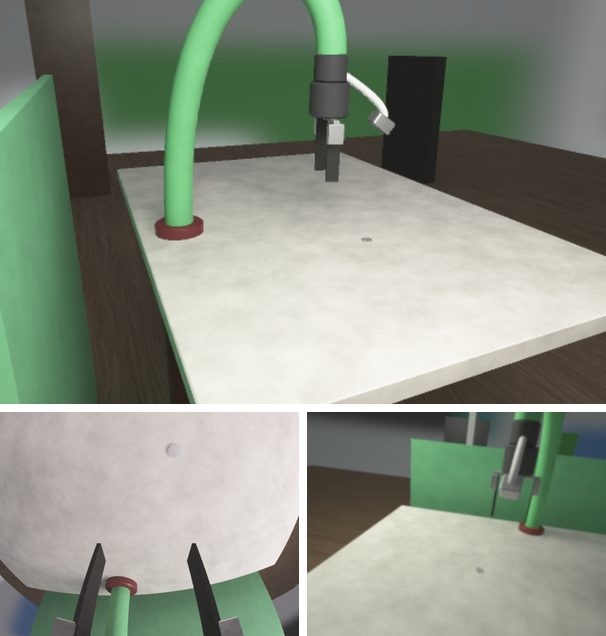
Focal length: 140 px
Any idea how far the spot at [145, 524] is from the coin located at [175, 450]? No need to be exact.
Around 13 cm.
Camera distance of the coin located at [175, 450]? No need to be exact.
Somewhere near 17 cm.
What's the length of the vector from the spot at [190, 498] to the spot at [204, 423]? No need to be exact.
I'd say 12 cm.
